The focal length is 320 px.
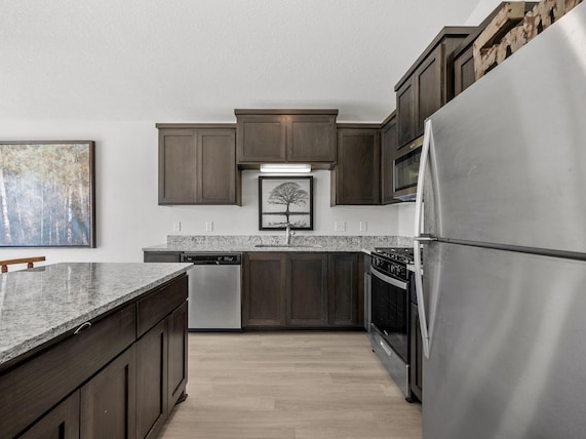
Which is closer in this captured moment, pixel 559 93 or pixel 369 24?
pixel 559 93

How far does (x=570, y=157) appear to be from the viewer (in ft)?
2.19

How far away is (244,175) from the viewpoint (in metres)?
4.27

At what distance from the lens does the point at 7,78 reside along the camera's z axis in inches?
121

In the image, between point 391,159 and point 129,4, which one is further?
point 391,159

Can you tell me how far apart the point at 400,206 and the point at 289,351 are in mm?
2335

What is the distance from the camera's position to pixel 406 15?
2.19 meters

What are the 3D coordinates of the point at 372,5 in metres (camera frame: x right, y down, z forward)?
(0.50, -1.37, 2.08)

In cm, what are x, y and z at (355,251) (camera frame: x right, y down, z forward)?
(70, 36, 366)

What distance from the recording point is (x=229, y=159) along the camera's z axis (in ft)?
12.9

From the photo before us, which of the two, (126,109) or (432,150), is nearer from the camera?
(432,150)

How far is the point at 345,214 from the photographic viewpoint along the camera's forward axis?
14.2 ft

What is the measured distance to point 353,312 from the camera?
3644 mm

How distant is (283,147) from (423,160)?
2.57 metres

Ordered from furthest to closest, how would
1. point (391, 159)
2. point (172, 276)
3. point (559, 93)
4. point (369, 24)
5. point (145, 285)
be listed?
point (391, 159), point (369, 24), point (172, 276), point (145, 285), point (559, 93)

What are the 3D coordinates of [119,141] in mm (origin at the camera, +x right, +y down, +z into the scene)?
(-2305, -1043, 4263)

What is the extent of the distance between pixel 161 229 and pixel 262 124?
195cm

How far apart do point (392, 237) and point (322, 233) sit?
927mm

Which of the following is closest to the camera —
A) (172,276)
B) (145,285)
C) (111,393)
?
(111,393)

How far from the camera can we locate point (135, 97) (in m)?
3.53

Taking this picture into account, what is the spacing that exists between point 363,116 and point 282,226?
69.2 inches

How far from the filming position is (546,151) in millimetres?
730

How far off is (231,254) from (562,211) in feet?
10.5
